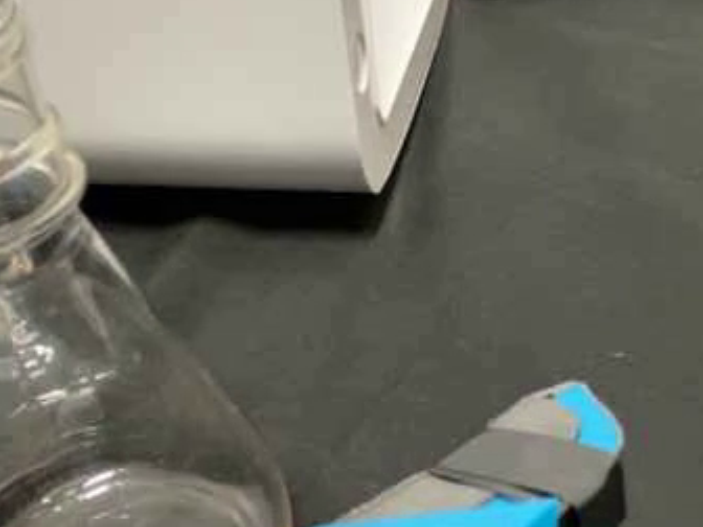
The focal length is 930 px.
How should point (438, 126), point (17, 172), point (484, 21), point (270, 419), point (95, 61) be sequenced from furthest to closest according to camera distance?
point (484, 21) > point (438, 126) > point (95, 61) > point (270, 419) > point (17, 172)

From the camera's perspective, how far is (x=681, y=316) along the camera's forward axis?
27.6 centimetres

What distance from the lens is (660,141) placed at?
1.220 ft

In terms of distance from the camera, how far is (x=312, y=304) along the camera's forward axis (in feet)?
0.988

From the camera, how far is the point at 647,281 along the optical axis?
29.3cm

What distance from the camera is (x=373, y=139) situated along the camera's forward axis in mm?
324

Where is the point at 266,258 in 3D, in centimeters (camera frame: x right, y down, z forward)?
(-2.9, -0.2, 32.5)

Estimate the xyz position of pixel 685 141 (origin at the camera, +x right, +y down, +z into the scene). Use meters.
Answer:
(0.135, -0.050, 0.370)

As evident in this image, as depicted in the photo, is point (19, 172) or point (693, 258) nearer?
point (19, 172)

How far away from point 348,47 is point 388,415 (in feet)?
0.367

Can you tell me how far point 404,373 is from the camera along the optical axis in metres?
0.268

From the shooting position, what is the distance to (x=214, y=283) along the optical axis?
316 millimetres

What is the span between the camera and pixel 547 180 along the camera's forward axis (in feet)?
1.155

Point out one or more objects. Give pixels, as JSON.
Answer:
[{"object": "flask", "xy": [1, 381]}]

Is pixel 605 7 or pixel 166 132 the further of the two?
pixel 605 7

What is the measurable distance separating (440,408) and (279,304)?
0.073 metres

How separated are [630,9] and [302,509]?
0.368m

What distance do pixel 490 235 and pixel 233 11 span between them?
0.112 metres
